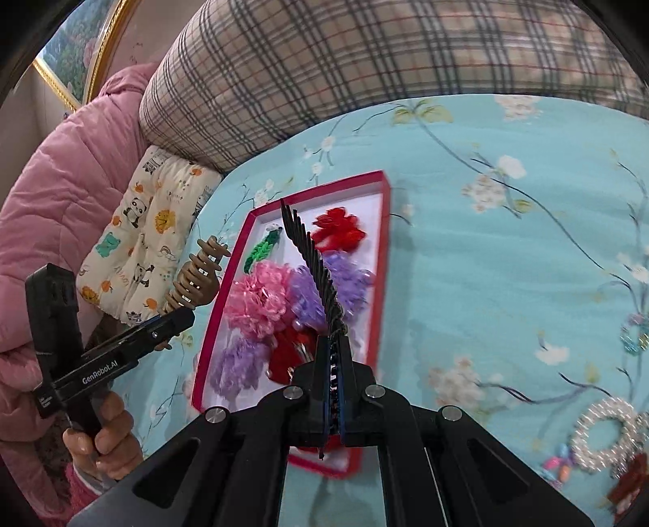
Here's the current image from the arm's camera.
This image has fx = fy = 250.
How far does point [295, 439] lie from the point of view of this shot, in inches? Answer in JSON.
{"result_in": 2.7}

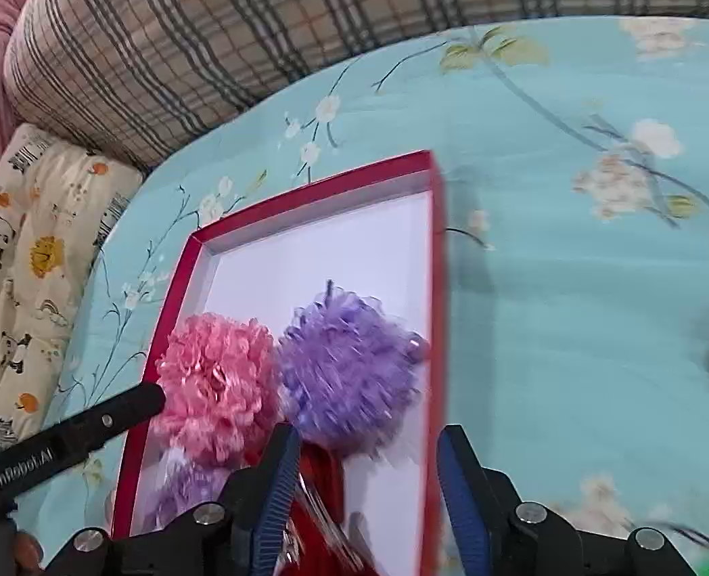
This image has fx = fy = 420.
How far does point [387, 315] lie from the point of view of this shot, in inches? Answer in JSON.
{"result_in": 8.9}

